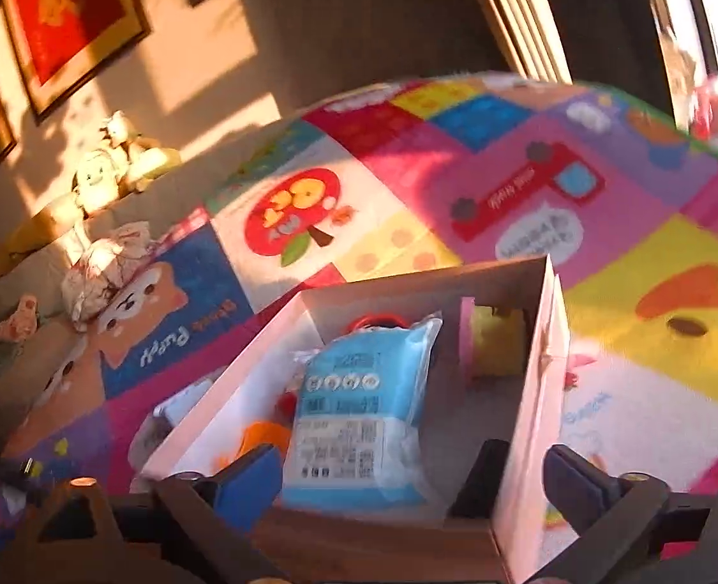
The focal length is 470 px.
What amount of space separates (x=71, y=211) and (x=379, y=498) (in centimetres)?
181.0

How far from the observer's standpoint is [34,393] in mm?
1065

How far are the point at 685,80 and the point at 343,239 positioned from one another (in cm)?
123.4

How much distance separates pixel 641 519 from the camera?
63 millimetres

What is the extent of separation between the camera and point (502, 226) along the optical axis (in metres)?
0.443

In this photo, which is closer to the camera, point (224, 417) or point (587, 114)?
point (224, 417)

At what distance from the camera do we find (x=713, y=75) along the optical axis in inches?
96.17

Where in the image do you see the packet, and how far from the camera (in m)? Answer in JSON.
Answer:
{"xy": [358, 411], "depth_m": 0.233}

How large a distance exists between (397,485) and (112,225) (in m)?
1.547

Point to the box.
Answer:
[531,404]

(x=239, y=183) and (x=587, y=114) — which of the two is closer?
(x=587, y=114)

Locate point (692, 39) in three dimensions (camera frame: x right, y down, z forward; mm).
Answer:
(2311, -1914, 2450)

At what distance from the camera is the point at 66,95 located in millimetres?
1513

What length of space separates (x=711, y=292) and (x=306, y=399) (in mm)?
299

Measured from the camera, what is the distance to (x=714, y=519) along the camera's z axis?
5.7 cm

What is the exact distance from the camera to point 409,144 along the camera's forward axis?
0.540 m

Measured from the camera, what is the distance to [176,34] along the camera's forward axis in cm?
135.8

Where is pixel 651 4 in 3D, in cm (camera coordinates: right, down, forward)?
(64.6, -69.5, 80.3)

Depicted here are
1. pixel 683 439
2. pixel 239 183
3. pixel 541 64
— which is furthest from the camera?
pixel 541 64
